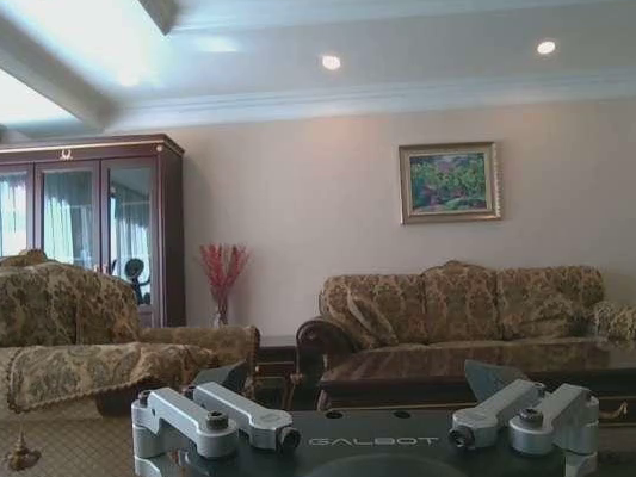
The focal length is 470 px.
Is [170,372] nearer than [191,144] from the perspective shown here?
Yes

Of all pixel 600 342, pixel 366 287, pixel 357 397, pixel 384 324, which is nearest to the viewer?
pixel 357 397

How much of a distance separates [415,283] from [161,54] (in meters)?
2.308

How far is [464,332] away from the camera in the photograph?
123.56 inches

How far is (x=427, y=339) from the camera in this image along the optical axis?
315.6cm

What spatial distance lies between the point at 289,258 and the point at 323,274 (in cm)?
29.8

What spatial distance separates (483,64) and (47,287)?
3153 millimetres

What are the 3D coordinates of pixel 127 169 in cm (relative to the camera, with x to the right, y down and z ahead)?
(-136.9, -48.9, 343.8)

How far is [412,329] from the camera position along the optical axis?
316.3 centimetres

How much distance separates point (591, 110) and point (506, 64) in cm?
79.1

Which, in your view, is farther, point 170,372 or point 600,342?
point 600,342

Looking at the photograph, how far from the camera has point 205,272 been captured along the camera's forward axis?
3.689m

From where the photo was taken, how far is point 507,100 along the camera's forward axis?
3666mm

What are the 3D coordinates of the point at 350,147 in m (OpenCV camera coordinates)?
(0.254, -0.712, 3.727)

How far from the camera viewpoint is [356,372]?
171.8 centimetres

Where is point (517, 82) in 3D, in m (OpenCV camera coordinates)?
(1.552, -1.210, 3.656)

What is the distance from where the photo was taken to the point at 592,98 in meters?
3.611

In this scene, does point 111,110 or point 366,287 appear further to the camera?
point 111,110

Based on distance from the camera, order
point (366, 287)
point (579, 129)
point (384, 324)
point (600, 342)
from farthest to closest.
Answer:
point (579, 129) > point (366, 287) > point (384, 324) > point (600, 342)

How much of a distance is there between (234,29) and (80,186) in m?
1.605

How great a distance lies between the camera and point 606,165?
11.585ft

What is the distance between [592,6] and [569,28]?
22.7 centimetres

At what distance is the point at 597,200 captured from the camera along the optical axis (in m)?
3.501
